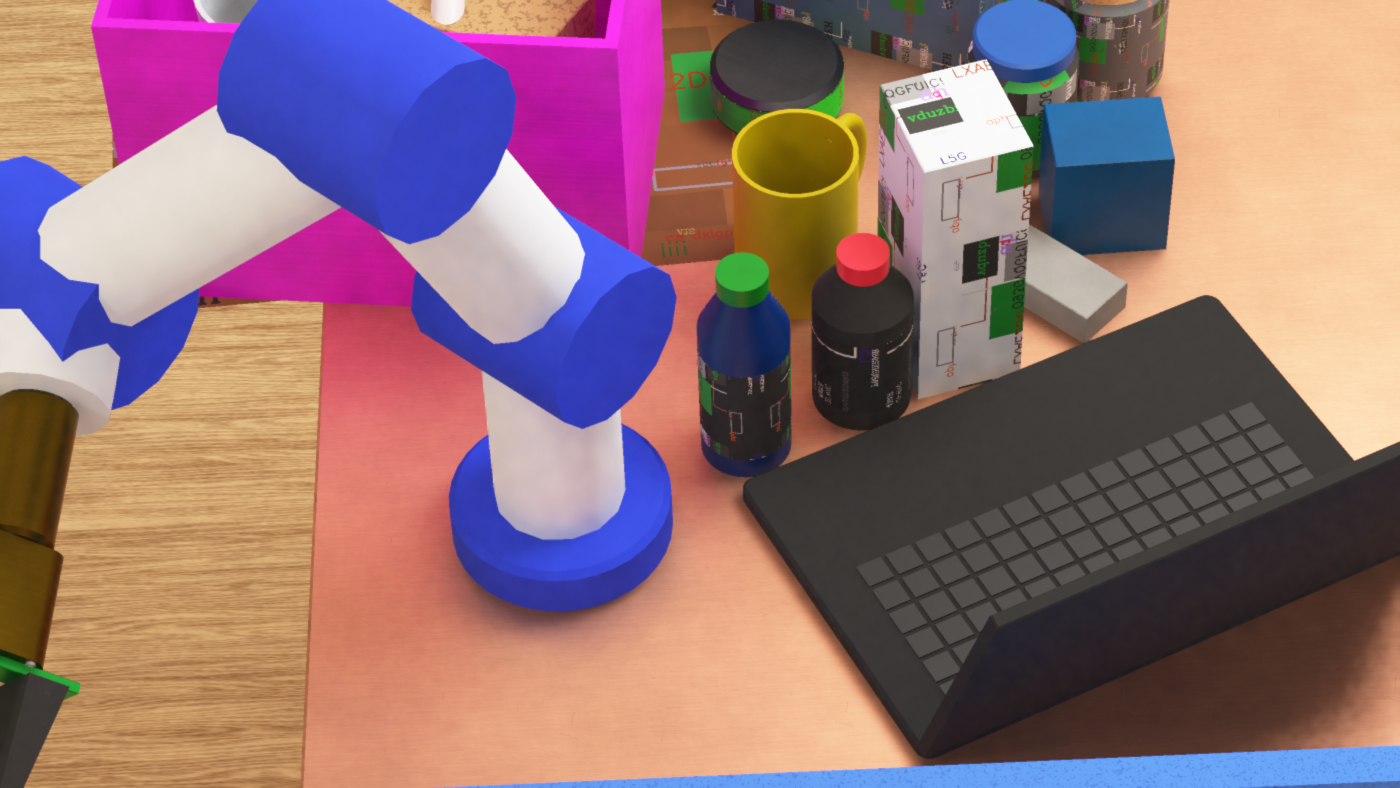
The estimated depth of the surface at (467, 496) from the camera is 2.07 meters.
From the lens, the bottle located at (862, 336) is about 2.08 meters away.
Between the surface at (169, 765) and the surface at (842, 285), the one lying at greater depth is the surface at (169, 765).
